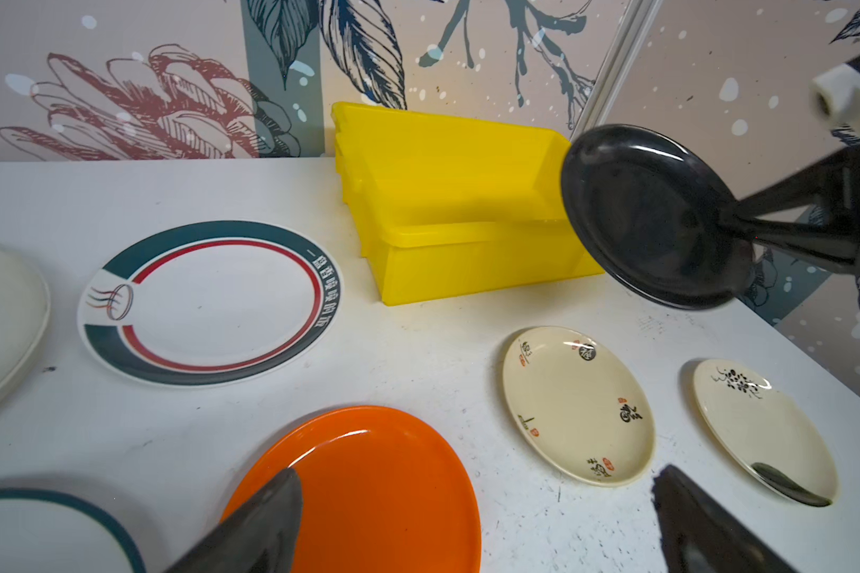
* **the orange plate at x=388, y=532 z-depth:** 230 mm
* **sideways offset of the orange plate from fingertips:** 54 mm left
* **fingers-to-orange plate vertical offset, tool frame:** 152 mm down
